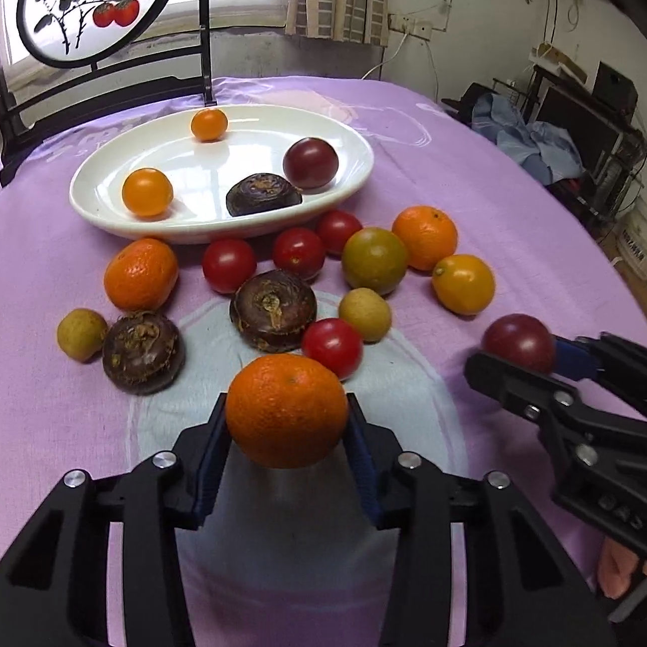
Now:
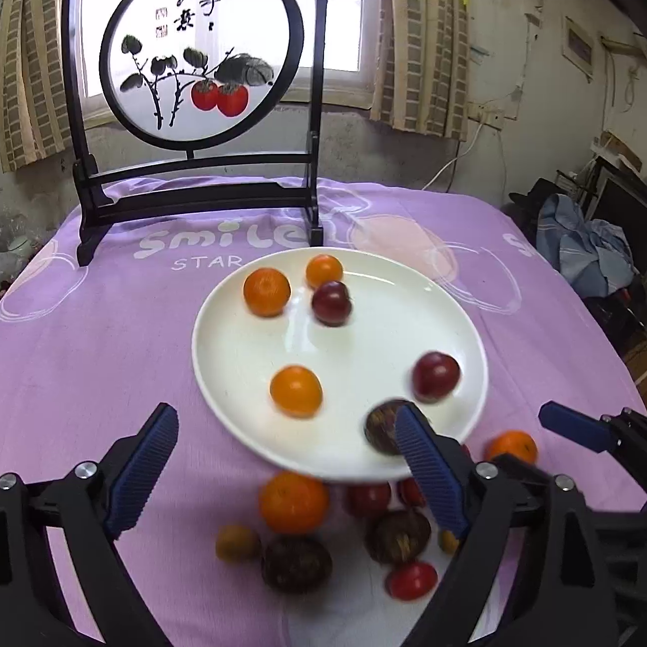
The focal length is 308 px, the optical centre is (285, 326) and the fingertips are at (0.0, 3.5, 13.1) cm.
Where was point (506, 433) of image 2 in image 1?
[408, 208]
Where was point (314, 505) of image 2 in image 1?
[157, 267]
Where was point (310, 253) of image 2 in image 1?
[197, 111]
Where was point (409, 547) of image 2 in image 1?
[281, 312]
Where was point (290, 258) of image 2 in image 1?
[176, 117]
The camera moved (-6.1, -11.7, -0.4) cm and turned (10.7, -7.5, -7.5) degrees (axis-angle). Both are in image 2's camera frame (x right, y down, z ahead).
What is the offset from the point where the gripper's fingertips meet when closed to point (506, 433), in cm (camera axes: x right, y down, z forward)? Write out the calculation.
In image 1: (408, 208)
Lens distortion: too large to triangulate
Depth ≈ 18.7 cm
Right of the camera ≈ 17.4 cm
Down from the camera ≈ 8.5 cm
Offset = (right, down, depth) - fingertips = (17.4, 8.5, 18.7) - (0.0, 3.5, 13.1) = (17.4, 5.0, 5.6) cm
Would closing now pinch that exact spot? no
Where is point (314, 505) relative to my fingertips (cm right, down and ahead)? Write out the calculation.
In image 1: (157, 267)
Lens distortion: too large to triangulate
Depth ≈ 15.8 cm
Right of the camera ≈ 1.7 cm
Down from the camera ≈ 10.5 cm
Offset = (right, down, depth) - fingertips = (1.7, 10.5, 15.8) - (0.0, 3.5, 13.1) = (1.7, 7.0, 2.7) cm
Would closing now pinch that exact spot? no
